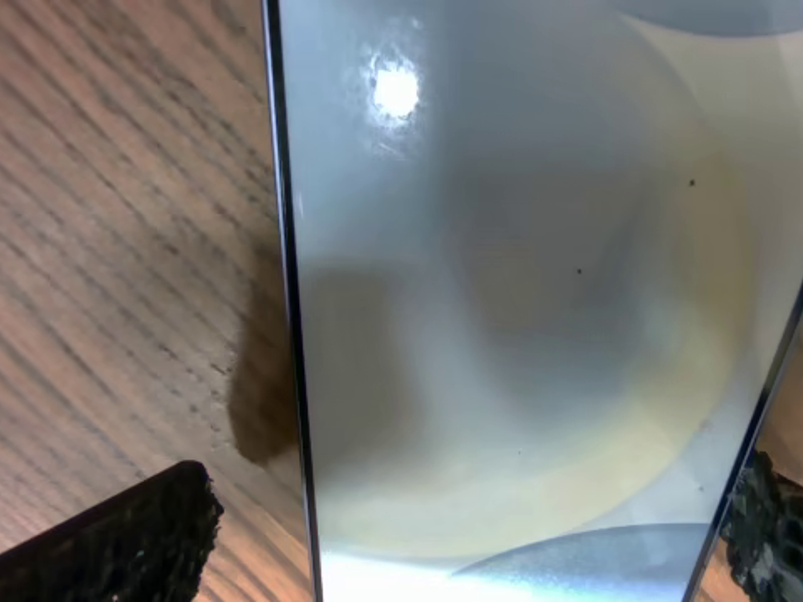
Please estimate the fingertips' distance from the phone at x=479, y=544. I estimate 0.9 in.
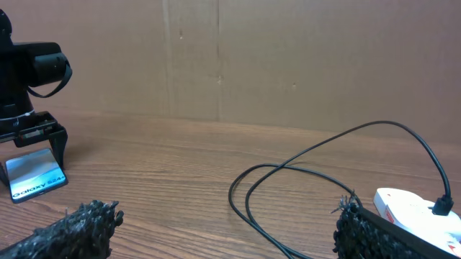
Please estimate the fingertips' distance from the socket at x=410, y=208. I estimate 11.7 in.
